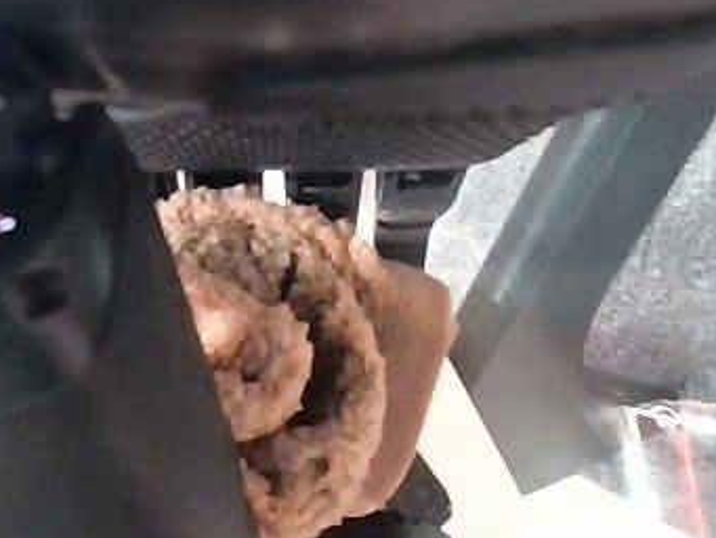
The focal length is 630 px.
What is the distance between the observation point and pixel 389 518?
20.0 centimetres

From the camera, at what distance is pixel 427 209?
0.126 metres

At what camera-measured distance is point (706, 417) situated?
0.671 meters

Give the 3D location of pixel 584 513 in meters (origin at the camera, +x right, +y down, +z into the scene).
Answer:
(0.262, 0.288, 0.773)

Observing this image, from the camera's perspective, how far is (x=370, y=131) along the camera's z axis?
7.2 centimetres

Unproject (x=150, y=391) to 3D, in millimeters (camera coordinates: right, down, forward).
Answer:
(-23, 13, 66)

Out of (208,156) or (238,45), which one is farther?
(208,156)

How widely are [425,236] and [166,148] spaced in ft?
0.243

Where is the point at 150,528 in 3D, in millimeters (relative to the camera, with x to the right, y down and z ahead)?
(-24, 30, 69)

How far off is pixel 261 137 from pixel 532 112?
1.11 inches

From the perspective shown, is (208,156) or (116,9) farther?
(208,156)

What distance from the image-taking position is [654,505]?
0.704 meters

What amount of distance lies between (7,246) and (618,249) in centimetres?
42.1

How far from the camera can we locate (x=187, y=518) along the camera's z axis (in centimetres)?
7.3

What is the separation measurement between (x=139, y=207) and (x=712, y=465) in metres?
0.729

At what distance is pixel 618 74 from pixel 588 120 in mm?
331

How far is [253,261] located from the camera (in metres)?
0.121

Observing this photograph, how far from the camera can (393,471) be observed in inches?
5.54

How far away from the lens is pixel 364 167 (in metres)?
0.088
